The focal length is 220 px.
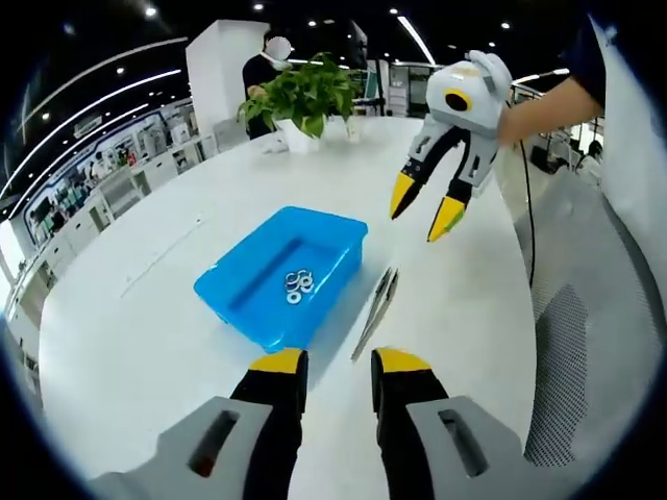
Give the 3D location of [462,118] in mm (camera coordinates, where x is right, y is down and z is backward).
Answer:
(122, -128, -158)

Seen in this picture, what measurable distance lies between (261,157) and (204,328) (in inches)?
26.91

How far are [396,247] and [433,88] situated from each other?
0.674ft

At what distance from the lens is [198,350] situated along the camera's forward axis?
18.3cm

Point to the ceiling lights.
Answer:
(417,41)

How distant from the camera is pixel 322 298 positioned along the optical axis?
19.6 centimetres

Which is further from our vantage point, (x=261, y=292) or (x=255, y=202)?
(x=255, y=202)

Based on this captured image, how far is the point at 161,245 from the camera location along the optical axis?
0.343 meters

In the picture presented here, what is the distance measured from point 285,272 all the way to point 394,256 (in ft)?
0.459

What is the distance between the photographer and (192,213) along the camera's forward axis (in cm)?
43.3

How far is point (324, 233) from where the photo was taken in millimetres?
281

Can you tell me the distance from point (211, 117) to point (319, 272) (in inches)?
125.46

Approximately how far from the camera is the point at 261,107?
53.0 centimetres

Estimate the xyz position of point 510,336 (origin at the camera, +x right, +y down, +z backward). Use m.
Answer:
(0.184, 0.092, -0.163)

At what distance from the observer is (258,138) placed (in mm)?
1133

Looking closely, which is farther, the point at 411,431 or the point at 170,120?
the point at 170,120

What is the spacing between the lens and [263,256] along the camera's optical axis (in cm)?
26.6
